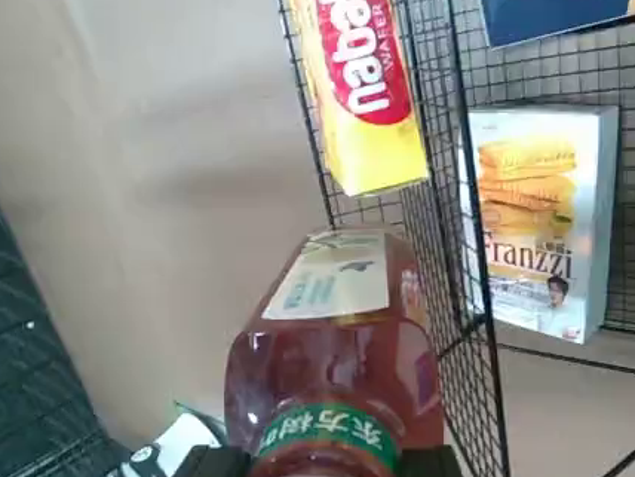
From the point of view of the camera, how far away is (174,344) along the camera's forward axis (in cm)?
103.3

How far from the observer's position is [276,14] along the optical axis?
21.82 inches

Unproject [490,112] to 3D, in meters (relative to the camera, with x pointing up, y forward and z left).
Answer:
(0.083, 0.380, -0.115)

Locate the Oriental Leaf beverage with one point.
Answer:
(331, 358)

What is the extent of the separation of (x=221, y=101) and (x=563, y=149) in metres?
0.414

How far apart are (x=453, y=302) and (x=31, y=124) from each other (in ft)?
2.984

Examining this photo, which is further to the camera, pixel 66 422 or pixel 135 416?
pixel 66 422

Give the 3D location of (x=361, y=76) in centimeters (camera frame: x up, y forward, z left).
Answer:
(6.3, 23.1, -1.8)

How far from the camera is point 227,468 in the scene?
0.127m

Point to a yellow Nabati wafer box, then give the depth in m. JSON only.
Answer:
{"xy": [349, 54], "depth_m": 0.228}

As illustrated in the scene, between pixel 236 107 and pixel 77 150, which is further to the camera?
pixel 77 150

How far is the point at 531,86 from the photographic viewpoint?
399 millimetres

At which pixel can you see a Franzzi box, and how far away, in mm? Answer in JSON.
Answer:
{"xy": [540, 217], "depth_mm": 376}

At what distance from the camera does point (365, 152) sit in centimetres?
24.2

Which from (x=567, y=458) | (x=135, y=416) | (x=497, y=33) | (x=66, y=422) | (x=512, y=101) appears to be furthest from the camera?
(x=66, y=422)

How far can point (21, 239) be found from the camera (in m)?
1.447

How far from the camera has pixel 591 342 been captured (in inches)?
16.98

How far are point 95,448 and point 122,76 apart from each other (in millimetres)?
1248

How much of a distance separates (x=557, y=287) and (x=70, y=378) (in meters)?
1.549

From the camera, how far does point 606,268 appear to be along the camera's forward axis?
1.259 feet
